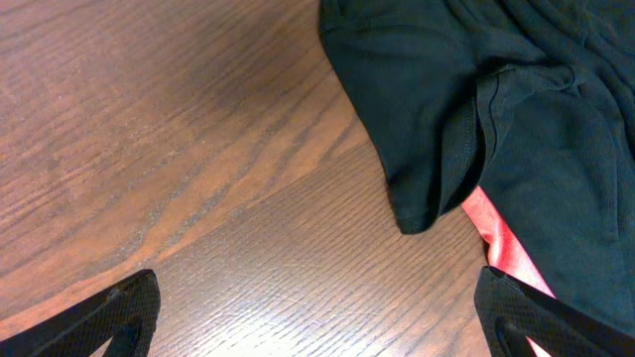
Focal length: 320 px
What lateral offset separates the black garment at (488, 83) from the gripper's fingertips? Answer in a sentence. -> Measured left/right from the fingertips, the black garment sits 127mm right.
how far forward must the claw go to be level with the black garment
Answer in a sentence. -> Along the gripper's pointing direction, the black garment lies ahead of the fingertips by 172mm.
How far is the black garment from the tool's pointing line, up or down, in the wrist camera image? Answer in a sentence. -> In the gripper's frame, the black garment sits relative to its pointing line, up or down, at 36mm up.
